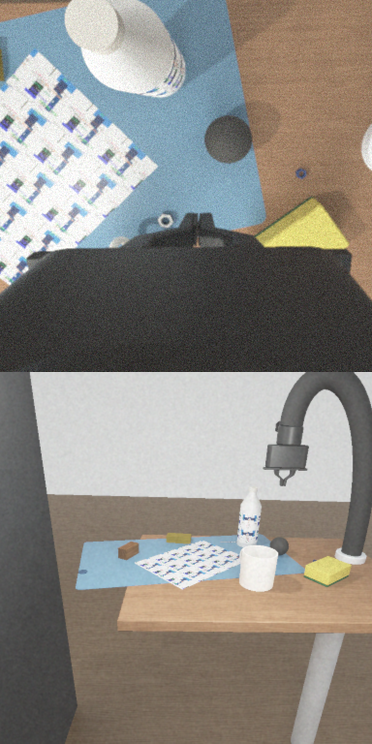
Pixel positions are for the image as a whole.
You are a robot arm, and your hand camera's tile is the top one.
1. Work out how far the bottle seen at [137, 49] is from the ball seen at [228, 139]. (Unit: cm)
14.9
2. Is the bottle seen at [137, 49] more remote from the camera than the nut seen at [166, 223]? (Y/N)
N
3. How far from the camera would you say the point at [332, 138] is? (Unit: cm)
35.1
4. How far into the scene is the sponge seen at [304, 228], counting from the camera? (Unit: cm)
35.1
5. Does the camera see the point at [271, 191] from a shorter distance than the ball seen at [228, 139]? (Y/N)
N
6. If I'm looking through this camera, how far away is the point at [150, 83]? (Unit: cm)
22.2
